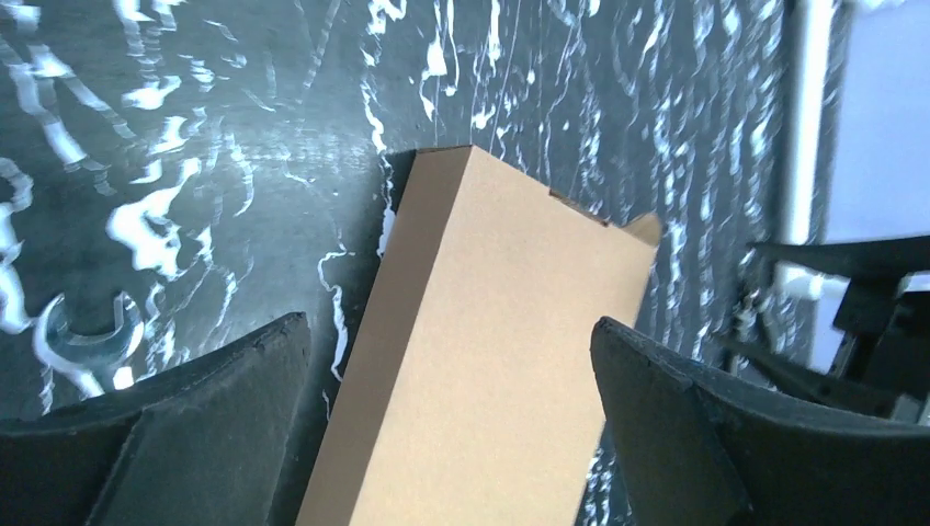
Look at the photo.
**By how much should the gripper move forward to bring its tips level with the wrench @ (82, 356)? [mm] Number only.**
23

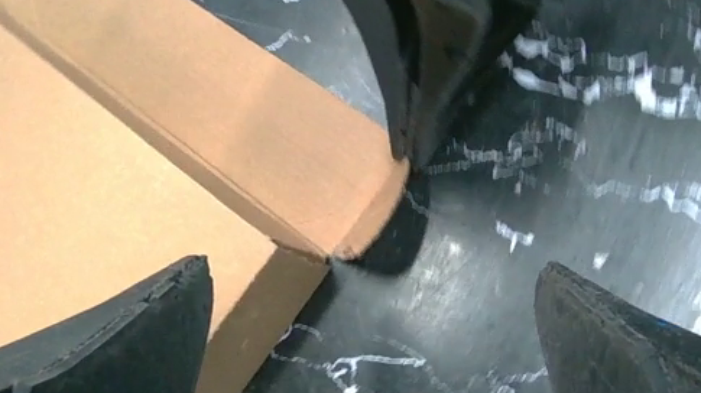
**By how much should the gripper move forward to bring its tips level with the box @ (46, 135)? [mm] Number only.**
89

